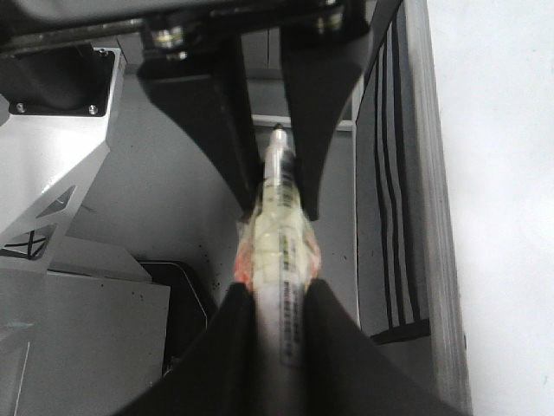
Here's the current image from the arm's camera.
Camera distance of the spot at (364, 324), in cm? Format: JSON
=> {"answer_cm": 60.1}
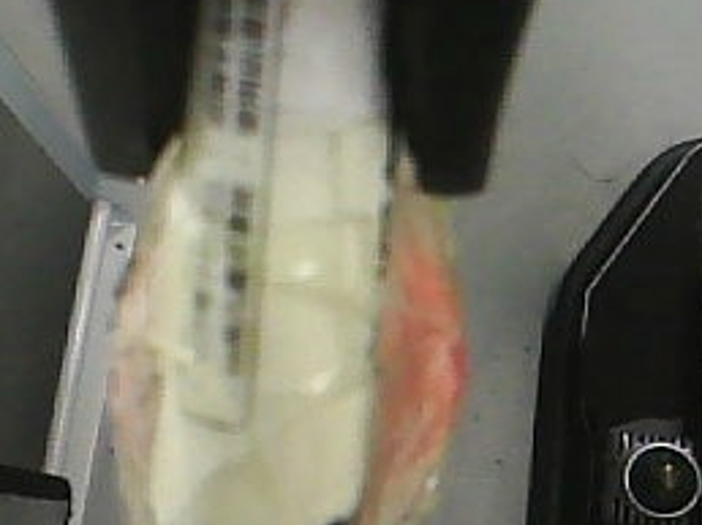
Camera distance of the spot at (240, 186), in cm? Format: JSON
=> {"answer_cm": 8.6}
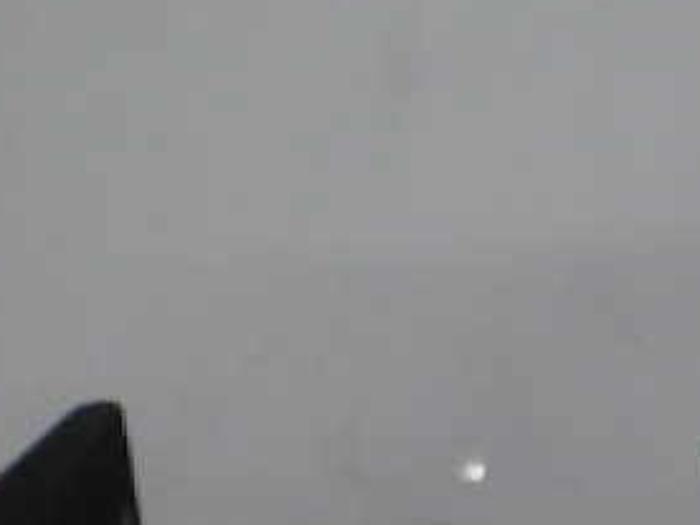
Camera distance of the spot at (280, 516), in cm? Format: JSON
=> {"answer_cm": 35.5}
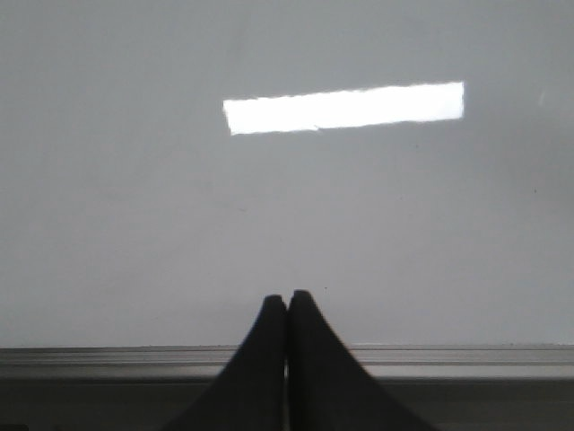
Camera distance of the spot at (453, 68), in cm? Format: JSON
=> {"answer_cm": 30.9}
